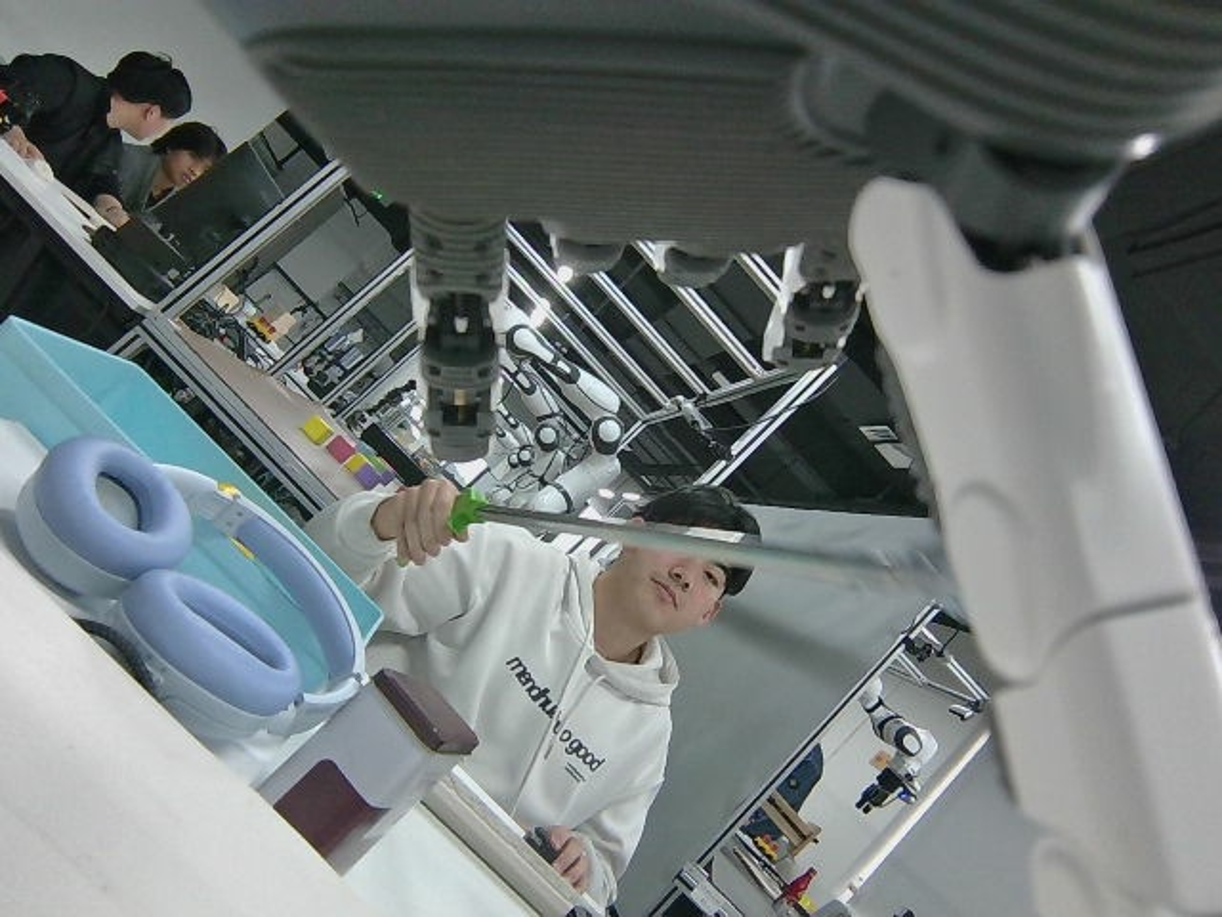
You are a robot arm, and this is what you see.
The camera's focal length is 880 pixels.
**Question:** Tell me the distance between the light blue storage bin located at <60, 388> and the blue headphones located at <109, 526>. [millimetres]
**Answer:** 186 millimeters

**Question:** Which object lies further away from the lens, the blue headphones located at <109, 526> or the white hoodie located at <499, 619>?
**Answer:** The white hoodie

